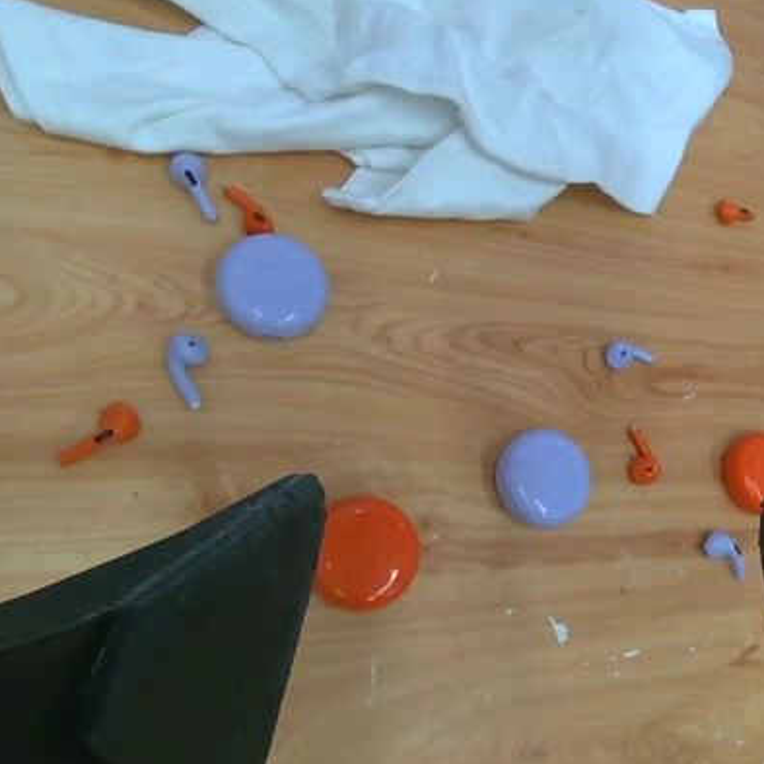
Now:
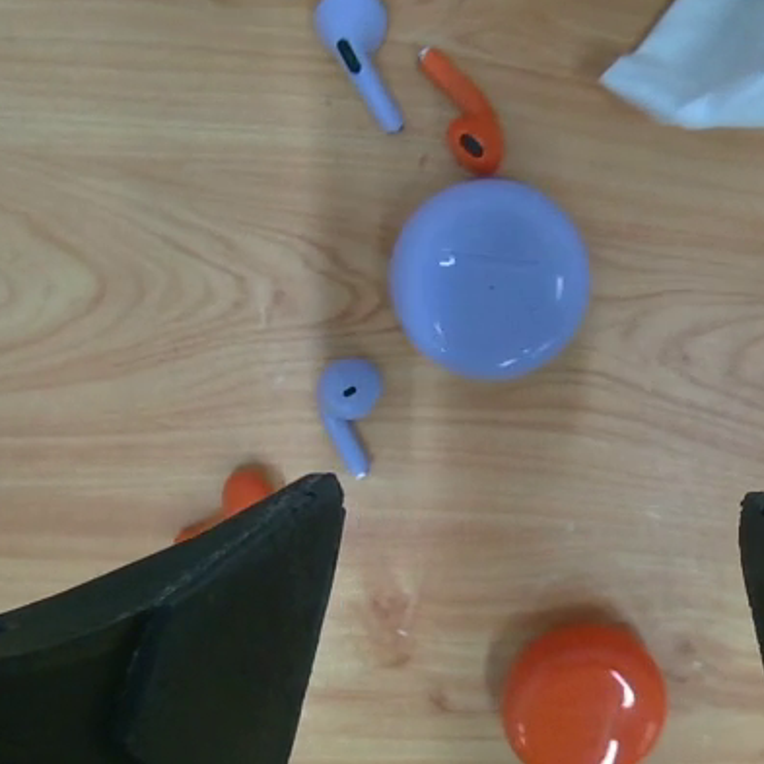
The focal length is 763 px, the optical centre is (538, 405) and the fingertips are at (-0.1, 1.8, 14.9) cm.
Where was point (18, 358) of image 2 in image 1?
out of view
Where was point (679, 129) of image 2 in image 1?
[367, 217]
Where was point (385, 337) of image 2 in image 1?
[209, 328]
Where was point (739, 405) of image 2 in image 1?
[425, 365]
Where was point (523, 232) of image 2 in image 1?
[291, 259]
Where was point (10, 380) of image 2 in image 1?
out of view
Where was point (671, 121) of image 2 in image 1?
[362, 208]
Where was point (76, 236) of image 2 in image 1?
[7, 269]
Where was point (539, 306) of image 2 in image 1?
[303, 298]
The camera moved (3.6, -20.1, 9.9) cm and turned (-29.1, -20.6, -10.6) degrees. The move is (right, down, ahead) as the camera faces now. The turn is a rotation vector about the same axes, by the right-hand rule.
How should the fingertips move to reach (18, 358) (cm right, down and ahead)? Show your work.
Match in image 1: out of view, so can't triangulate
Estimated depth ≈ 19.5 cm
Right of the camera ≈ -13.5 cm
Down from the camera ≈ -1.2 cm
Offset = (right, down, depth) - fingertips = (-13.5, -1.2, 19.5) - (-0.1, 1.8, 14.9) = (-13.4, -3.0, 4.6) cm
Between the fingers? no
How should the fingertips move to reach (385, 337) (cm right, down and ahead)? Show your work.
Match in image 1: (209, 328)
Lens distortion: small
Corrected for the turn = (209, 328) rotated by (29.1, 20.6, 10.6) degrees = (531, -145)
Shift in y = -145 - 337 = -482 px
Pixels from centre = -145 - 405 = -550 px
Depth = (focal length · move down - pixels from centre · move ahead) / shift = (763 · (-20.1) - (-550) · 9.9) / (-482) = (-15336.3 - (-5445)) / (-482) = -9891.3 / (-482) = 20.5 cm
Right of the camera = (x - centre x) · depth / focal length = (385 - 538) · 20.5 / 763 = -4.1 cm
Down from the camera = (y - centre y) · depth / focal length = (337 - 405) · 20.5 / 763 = -1.8 cm
Offset = (right, down, depth) - fingertips = (-4.1, -1.8, 20.5) - (-0.1, 1.8, 14.9) = (-4.0, -3.6, 5.6) cm
Between the fingers? no
